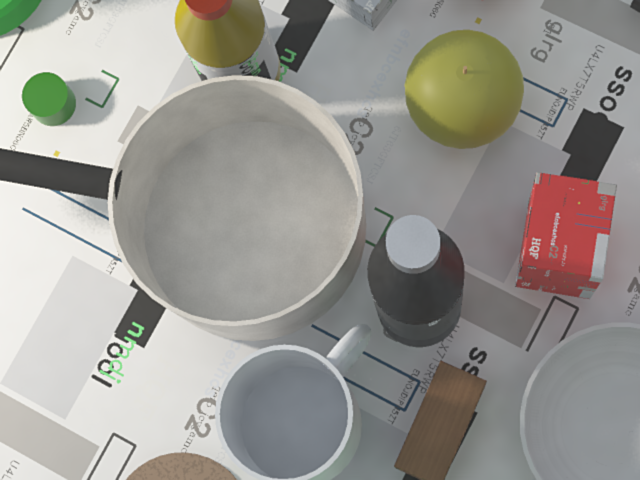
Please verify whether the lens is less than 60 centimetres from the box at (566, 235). no
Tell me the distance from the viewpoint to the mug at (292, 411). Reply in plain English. The picture puts the mug at (292, 411) at a depth of 99.3 centimetres.
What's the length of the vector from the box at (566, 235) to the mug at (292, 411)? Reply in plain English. Between the box at (566, 235) and the mug at (292, 411), the distance is 23.0 centimetres.
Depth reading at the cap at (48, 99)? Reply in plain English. Seen from the camera, the cap at (48, 99) lies at a depth of 103.2 centimetres.
